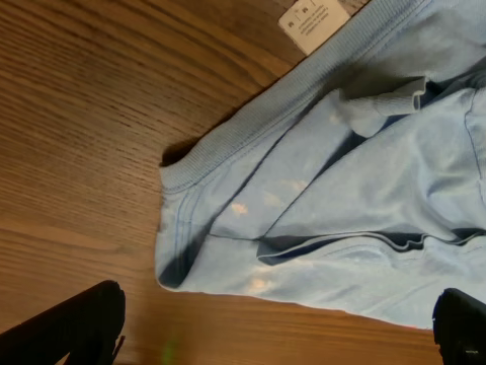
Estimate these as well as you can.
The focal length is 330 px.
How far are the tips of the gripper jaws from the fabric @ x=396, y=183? 145 millimetres
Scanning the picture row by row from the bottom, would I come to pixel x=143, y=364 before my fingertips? yes
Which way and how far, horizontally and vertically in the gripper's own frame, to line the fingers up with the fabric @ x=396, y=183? 75 millimetres to the right; 22 millimetres down
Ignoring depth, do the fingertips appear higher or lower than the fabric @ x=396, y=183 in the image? lower
